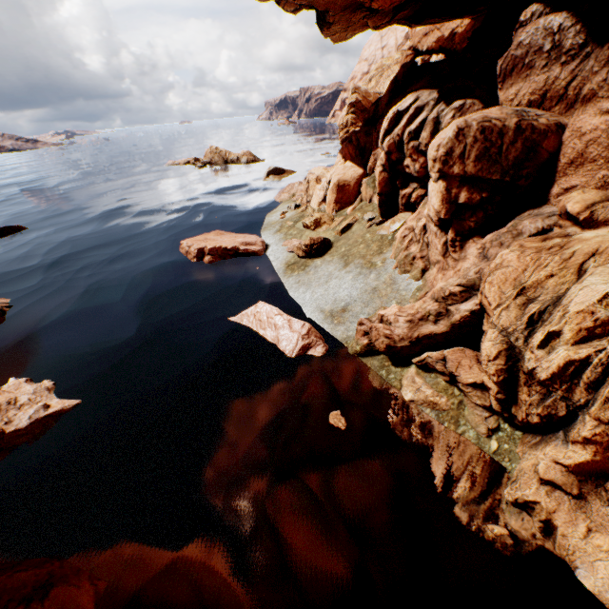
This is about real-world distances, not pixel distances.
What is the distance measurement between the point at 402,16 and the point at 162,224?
68.5 feet

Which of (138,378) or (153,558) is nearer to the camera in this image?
(153,558)

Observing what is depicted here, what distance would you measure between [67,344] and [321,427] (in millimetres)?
9777

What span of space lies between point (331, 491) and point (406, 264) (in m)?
6.98

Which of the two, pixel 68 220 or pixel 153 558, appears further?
pixel 68 220

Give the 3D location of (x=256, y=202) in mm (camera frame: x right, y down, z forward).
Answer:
(-4093, -8713, 25938)

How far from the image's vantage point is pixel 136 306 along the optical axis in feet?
42.3

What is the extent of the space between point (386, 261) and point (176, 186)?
32.1 meters

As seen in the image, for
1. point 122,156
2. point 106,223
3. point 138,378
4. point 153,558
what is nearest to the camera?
point 153,558

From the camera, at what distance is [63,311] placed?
13.0m

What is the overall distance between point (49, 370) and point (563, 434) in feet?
44.0

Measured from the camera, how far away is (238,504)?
6051mm

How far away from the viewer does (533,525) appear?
543cm

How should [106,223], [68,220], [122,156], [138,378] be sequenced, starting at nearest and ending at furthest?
[138,378] < [106,223] < [68,220] < [122,156]

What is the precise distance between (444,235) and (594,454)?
5282mm

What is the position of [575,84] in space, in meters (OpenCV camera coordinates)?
(5.36, -4.36, 6.03)

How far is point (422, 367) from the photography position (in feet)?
26.5

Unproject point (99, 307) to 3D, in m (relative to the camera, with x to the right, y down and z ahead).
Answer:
(-8.79, 0.14, 13.05)

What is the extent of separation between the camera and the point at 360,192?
1581 centimetres

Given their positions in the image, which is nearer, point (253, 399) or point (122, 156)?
point (253, 399)

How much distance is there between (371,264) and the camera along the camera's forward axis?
1139 centimetres

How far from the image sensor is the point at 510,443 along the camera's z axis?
6441 mm

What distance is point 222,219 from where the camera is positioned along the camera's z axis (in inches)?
888
